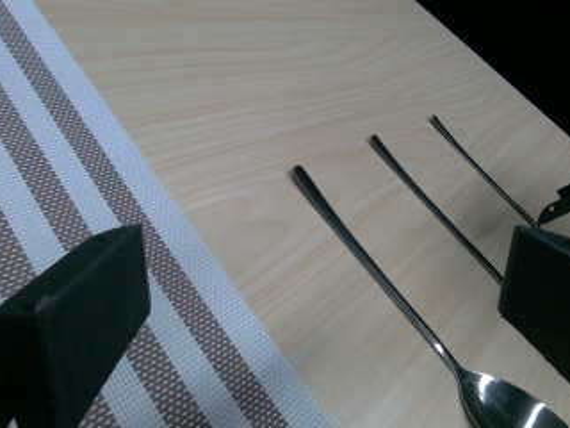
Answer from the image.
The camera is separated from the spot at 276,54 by 11 in.
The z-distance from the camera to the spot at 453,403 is 7 in.
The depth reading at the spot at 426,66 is 16 in.
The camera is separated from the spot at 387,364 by 7 in.
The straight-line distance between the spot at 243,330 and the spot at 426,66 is 14 in.
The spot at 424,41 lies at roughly 18 in from the camera.
